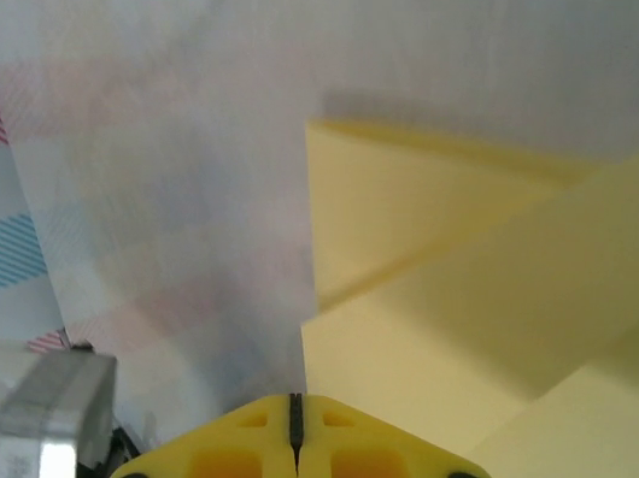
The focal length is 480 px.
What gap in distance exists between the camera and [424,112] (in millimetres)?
101

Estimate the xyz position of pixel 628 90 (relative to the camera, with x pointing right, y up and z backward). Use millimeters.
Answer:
(47, 22, -74)

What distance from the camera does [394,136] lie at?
0.356 ft

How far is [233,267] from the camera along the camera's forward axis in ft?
0.613

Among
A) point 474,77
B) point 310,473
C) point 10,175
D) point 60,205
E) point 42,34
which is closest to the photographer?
point 310,473

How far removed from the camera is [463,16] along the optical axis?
0.089 metres

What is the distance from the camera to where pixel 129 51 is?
198mm

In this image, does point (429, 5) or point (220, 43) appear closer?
point (429, 5)

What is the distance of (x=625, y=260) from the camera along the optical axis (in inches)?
3.14

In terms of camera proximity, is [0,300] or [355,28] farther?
[0,300]

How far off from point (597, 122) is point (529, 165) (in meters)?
0.013

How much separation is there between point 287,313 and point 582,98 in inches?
4.50

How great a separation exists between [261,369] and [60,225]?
1.000 feet

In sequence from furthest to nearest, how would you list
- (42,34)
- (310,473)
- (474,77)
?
(42,34)
(474,77)
(310,473)

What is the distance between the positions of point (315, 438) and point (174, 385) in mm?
253

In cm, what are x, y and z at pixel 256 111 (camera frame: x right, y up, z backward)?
(-1.9, 3.9, -14.4)

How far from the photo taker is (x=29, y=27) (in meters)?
0.297

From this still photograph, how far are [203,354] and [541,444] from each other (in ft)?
0.573

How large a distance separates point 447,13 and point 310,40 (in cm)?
3.9

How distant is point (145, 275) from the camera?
27.2 cm

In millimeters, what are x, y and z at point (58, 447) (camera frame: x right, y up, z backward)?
(-75, -60, -130)

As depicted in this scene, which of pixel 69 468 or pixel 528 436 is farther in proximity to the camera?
pixel 69 468

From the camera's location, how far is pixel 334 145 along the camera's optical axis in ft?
0.394
